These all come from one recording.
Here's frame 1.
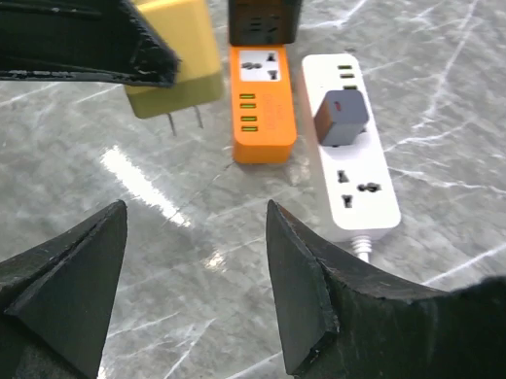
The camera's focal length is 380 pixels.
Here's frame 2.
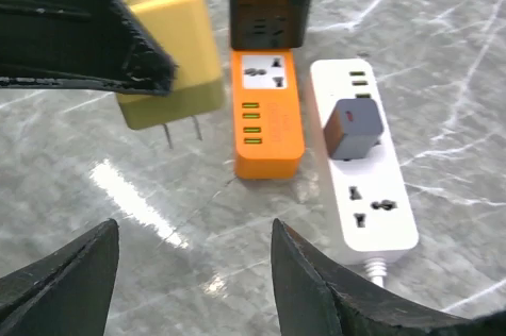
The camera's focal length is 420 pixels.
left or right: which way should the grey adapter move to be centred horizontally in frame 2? Left.
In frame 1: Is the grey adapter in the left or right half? Right.
